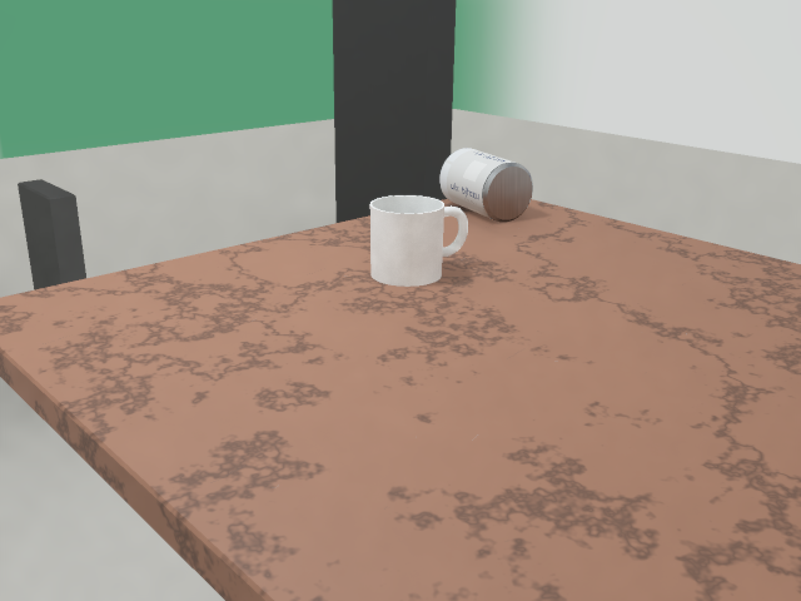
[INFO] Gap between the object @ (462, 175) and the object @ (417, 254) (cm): 15
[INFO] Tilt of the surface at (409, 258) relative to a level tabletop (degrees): 89
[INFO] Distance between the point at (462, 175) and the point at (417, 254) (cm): 27
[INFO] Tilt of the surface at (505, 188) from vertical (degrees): 0
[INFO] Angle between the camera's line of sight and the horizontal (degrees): 21
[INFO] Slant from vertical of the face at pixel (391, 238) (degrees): 1
